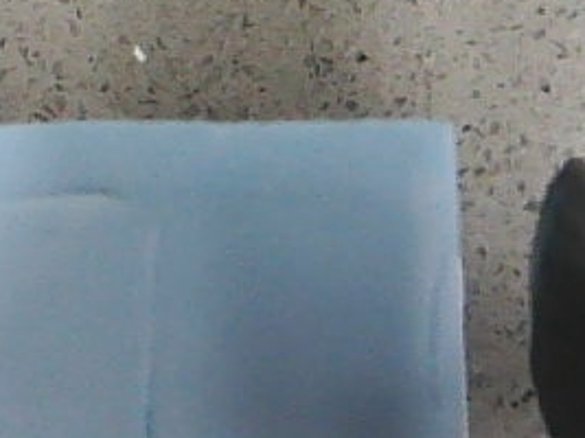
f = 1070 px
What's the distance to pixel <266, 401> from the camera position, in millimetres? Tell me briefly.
Estimated at 108 millimeters.

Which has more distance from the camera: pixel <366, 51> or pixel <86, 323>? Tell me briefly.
pixel <366, 51>

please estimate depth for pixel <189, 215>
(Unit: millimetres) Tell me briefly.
Close to 109 millimeters.

